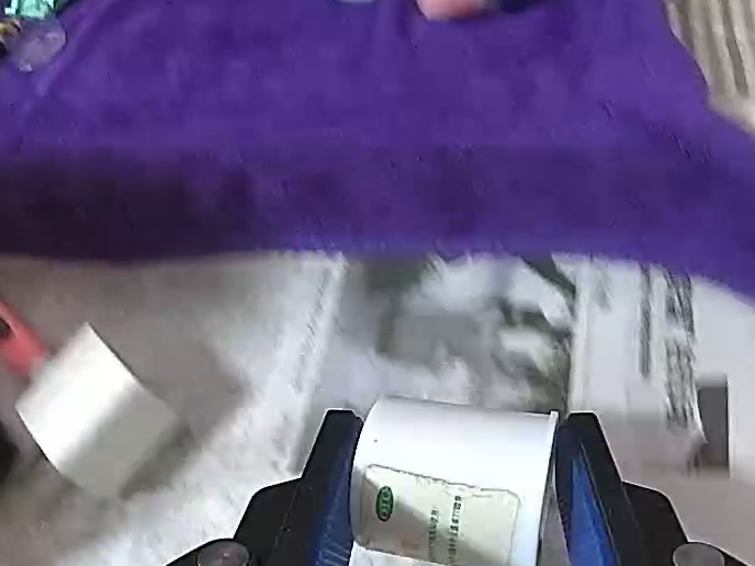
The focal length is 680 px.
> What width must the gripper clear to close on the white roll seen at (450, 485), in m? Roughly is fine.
Roughly 0.03 meters
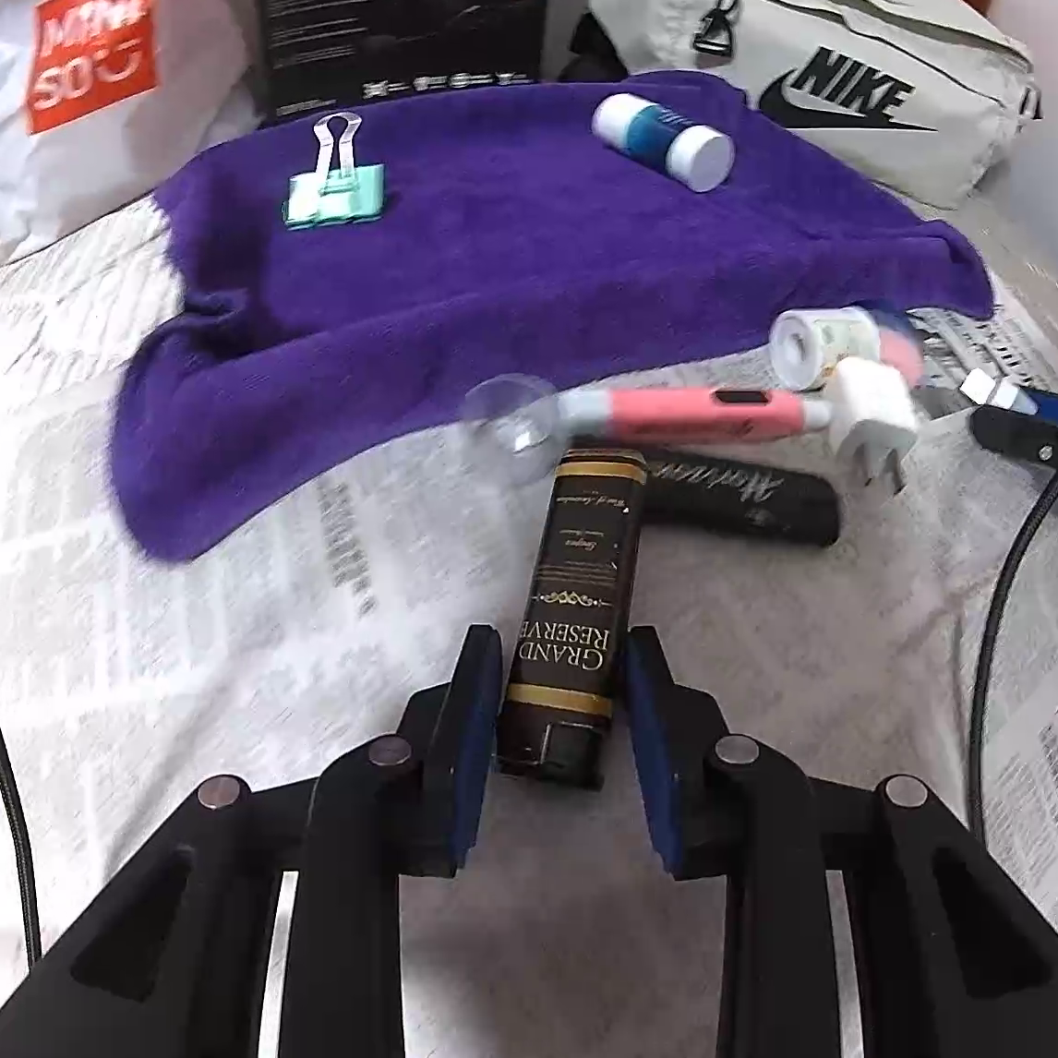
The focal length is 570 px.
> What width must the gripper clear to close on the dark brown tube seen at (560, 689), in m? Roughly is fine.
Roughly 0.02 meters
